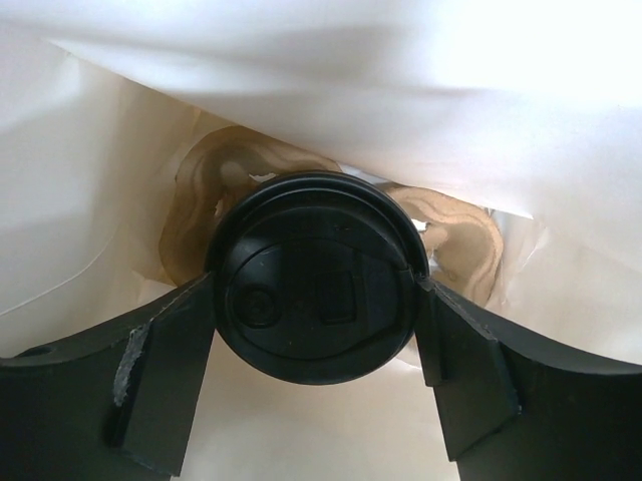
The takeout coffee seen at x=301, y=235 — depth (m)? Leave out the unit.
0.134
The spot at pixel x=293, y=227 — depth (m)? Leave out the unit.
0.134
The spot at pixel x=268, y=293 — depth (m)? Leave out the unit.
0.137
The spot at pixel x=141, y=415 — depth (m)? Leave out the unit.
0.091
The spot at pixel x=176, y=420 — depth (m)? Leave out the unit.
0.112
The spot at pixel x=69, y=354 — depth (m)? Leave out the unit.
0.072
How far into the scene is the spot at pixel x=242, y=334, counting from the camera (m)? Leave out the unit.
0.139
